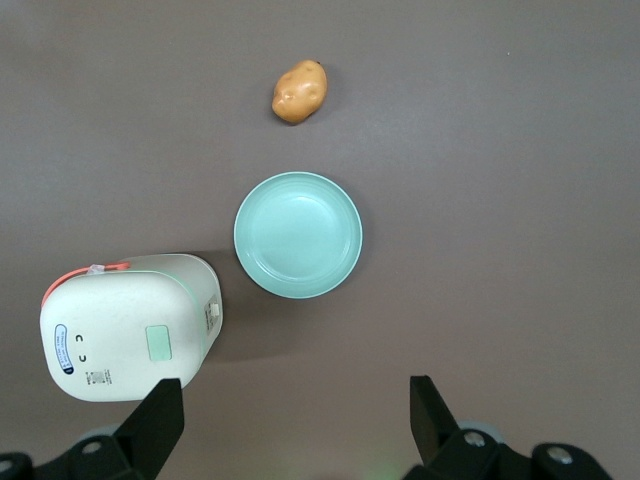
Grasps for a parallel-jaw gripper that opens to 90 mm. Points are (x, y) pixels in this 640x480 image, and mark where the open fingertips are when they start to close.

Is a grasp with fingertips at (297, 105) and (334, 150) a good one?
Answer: No

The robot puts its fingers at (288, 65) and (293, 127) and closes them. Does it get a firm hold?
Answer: Yes

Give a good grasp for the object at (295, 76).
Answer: [[283, 70], [317, 118]]

